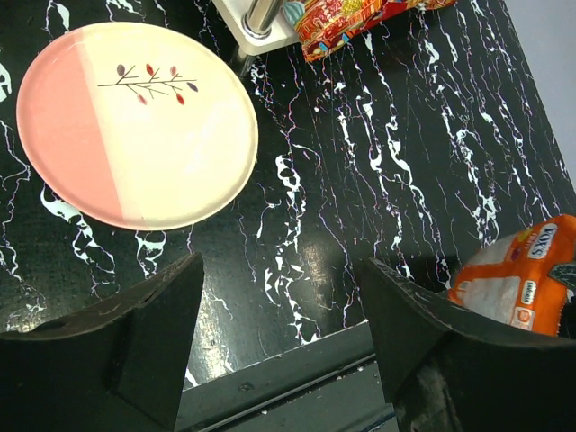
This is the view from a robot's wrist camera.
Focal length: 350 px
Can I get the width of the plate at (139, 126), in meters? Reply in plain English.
Somewhere near 0.207 m.
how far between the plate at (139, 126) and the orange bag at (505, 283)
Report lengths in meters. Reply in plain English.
It comes to 0.377 m.
